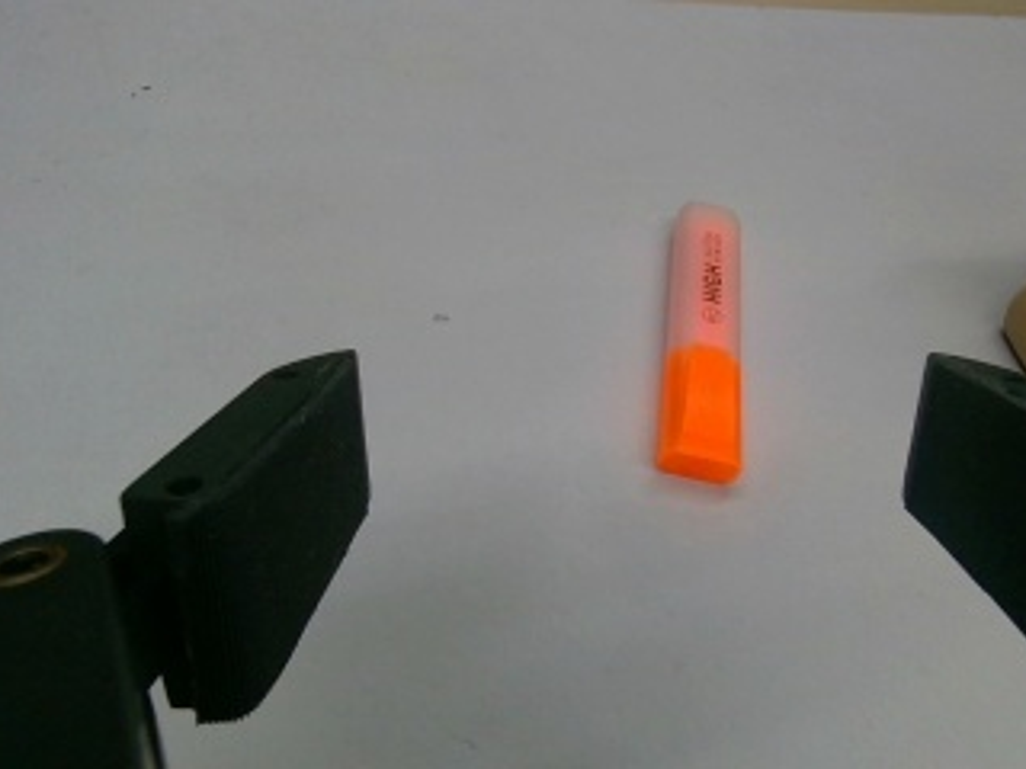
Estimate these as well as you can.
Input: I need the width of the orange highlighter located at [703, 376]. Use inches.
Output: Approximately 0.9 inches.
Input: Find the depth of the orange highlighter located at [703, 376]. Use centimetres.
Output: I'd say 21.4 centimetres.
